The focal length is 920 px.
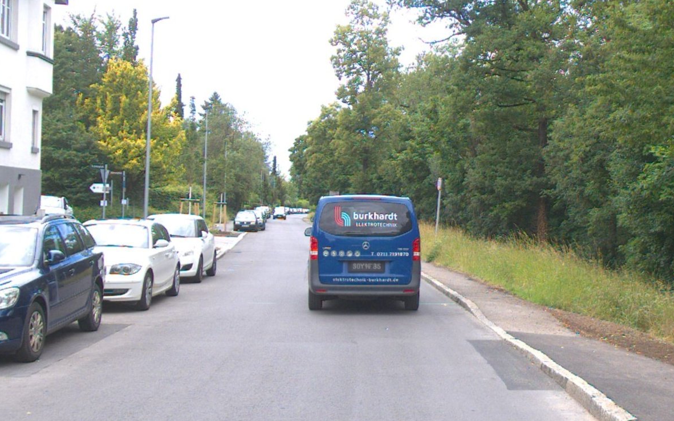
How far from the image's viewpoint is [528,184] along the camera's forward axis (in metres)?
45.0

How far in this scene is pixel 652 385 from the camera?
788 cm

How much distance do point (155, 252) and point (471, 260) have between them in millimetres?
12267

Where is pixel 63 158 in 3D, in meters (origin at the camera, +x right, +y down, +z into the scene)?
(-14.58, -2.66, 51.06)

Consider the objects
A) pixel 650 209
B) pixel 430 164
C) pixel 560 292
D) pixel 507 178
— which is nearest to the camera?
pixel 560 292

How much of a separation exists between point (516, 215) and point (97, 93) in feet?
80.8

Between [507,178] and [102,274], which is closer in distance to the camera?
[102,274]

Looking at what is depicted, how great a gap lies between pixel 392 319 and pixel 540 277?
7049 mm

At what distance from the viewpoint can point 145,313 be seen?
14643 mm

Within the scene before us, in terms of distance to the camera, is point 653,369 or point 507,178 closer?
point 653,369

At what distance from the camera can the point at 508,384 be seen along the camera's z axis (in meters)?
8.60

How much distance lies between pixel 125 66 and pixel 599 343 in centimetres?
4566

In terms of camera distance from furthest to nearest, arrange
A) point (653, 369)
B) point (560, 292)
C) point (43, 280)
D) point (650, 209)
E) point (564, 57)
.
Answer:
point (564, 57) → point (650, 209) → point (560, 292) → point (43, 280) → point (653, 369)

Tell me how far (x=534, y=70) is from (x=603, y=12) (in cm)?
2399

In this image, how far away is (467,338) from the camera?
11.9 m

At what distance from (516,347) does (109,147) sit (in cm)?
4330

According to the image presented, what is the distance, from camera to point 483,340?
38.2 feet

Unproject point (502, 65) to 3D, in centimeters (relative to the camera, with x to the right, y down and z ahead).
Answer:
(822, -687, 4537)

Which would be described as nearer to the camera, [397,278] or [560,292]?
[397,278]

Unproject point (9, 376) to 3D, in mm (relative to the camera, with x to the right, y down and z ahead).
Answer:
(-3067, 1495, 9011)

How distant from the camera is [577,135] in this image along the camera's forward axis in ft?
114

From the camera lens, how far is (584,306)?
1725 cm

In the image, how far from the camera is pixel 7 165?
1292 inches
